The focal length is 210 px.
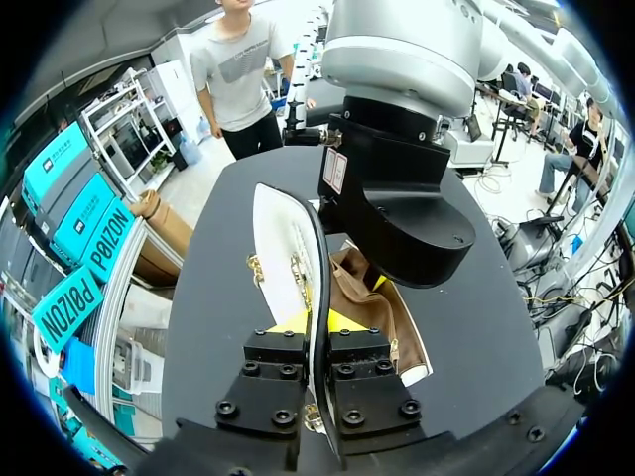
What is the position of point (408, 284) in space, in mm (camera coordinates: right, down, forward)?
(47, 25, 99)

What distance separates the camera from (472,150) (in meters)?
1.345

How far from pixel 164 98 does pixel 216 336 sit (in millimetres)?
4278

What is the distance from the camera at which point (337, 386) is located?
61 mm

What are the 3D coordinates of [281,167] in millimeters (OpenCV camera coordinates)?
(-106, -203, 590)

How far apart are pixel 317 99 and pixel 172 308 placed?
1179 millimetres

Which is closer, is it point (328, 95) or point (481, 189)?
point (328, 95)

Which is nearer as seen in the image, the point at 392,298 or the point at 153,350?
the point at 392,298

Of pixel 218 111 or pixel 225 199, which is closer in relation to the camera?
pixel 225 199

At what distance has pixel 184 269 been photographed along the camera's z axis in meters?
0.426

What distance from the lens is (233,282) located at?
0.376m

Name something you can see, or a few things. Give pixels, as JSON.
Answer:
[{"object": "gold chain", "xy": [258, 269]}]

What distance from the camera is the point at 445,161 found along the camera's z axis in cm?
10.9

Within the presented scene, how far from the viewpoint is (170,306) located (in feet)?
3.435

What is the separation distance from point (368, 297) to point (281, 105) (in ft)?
13.758

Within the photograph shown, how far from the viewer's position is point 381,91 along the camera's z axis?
0.087 m

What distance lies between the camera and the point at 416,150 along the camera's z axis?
100 millimetres

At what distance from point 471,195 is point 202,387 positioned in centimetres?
66.9
